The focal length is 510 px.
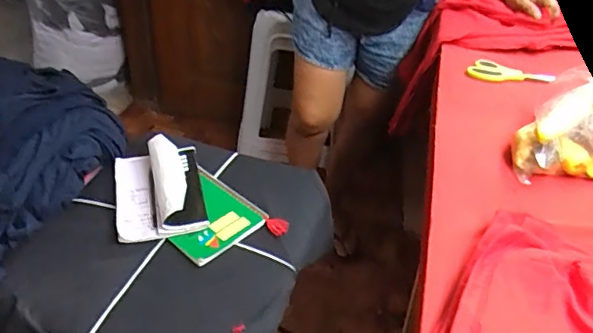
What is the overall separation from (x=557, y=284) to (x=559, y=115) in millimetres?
268

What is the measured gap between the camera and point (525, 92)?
872mm

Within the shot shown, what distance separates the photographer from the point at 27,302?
2.256 ft

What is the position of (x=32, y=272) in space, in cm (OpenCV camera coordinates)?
(-38.1, 15.3, 73.4)

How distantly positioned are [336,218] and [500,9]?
3.048ft

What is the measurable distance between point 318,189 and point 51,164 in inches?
17.53

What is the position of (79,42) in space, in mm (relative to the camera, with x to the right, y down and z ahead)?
(-950, -545, 2234)

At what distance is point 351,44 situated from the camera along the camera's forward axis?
1.283 metres

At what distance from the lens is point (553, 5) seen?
1031mm

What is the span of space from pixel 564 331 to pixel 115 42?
7.151 feet

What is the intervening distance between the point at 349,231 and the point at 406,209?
0.209 metres

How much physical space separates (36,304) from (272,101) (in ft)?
5.068

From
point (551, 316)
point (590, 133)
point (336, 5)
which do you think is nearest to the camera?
point (551, 316)

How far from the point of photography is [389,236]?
1.694 m

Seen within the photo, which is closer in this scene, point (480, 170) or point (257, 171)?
point (480, 170)

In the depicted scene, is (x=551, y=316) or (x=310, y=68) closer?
(x=551, y=316)

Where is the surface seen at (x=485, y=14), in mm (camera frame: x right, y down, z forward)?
(405, -327, 1093)

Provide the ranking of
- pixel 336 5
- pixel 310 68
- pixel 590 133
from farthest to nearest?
pixel 310 68
pixel 336 5
pixel 590 133

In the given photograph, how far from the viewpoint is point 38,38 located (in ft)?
7.514

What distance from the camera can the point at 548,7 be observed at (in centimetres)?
103.2

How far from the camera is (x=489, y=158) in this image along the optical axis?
2.340ft

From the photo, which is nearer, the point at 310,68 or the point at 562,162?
the point at 562,162

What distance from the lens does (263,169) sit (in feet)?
3.196
